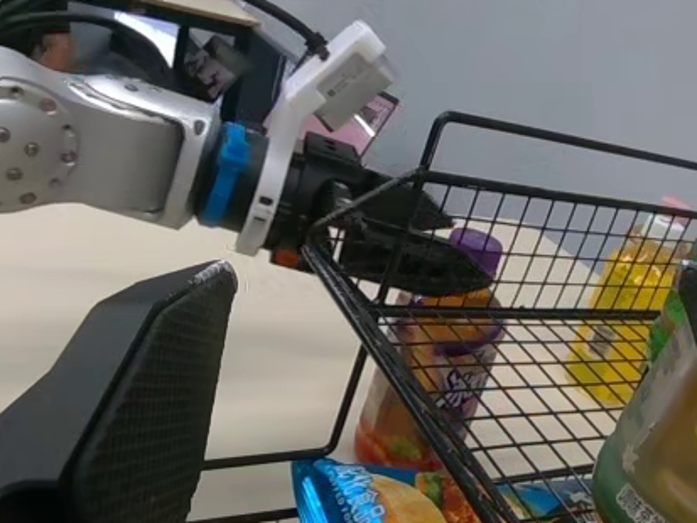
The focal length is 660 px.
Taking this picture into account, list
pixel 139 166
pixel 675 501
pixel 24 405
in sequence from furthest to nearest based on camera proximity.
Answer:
pixel 139 166 → pixel 675 501 → pixel 24 405

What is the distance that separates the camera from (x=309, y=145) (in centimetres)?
31.6

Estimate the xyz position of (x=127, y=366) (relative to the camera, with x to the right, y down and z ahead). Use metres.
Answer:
(-0.022, 0.011, 0.071)

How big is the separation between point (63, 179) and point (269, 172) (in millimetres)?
85

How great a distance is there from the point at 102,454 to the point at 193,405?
2.2 centimetres

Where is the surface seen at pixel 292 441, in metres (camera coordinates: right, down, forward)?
(-0.030, 0.102, 0.388)

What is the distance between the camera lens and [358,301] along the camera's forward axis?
0.704ft

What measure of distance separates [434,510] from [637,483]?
117 mm

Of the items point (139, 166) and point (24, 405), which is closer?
point (24, 405)

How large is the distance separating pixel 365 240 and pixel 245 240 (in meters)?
0.06

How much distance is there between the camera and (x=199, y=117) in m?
0.30

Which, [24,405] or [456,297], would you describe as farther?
[456,297]

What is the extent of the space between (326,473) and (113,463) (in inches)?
8.45

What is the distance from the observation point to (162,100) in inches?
11.94

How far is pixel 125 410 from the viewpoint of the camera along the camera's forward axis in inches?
2.66

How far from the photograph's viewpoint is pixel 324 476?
0.27m

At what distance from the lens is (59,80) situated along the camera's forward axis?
0.28 m

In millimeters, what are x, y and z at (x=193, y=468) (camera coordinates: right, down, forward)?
(-19, 26, 86)

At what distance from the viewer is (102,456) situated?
0.211 ft

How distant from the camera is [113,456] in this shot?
0.217ft

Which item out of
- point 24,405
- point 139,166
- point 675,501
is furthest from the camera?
point 139,166

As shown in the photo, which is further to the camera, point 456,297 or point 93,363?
point 456,297

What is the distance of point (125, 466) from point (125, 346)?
0.039ft
